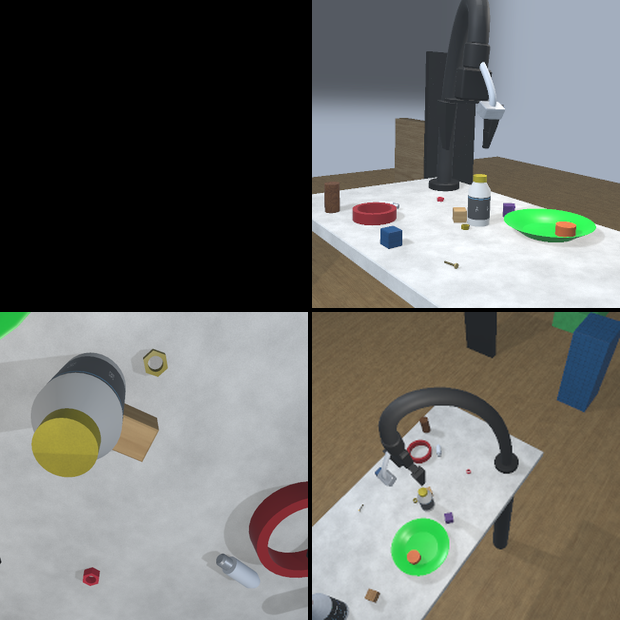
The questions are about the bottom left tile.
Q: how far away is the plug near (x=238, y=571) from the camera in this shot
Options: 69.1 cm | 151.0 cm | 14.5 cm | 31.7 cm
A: 31.7 cm
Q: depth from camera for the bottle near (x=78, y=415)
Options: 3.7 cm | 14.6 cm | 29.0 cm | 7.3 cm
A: 14.6 cm
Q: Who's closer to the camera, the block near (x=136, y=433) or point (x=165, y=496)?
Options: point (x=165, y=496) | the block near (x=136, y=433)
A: the block near (x=136, y=433)
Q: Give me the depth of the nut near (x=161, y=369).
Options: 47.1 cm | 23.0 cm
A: 23.0 cm
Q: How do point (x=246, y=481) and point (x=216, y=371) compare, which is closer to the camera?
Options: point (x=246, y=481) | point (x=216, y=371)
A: point (x=216, y=371)
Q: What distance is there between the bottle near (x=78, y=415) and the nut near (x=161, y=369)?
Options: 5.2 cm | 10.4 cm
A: 10.4 cm
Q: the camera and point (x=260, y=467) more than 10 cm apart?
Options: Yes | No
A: Yes
